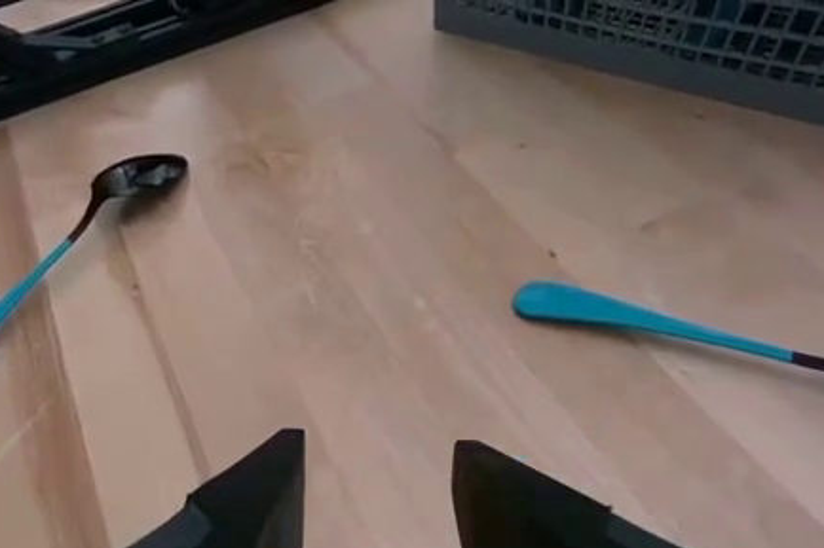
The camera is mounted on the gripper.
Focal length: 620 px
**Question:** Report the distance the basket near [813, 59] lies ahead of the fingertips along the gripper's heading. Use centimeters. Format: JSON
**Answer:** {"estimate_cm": 24.6}

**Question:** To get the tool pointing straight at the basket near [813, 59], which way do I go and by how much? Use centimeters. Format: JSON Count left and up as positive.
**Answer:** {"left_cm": -23.6, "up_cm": 8.3}

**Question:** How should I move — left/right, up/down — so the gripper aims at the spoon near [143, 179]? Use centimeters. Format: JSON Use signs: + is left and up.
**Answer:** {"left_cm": 11.7, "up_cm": 2.1}

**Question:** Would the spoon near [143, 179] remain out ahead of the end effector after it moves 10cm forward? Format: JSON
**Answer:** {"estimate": true}

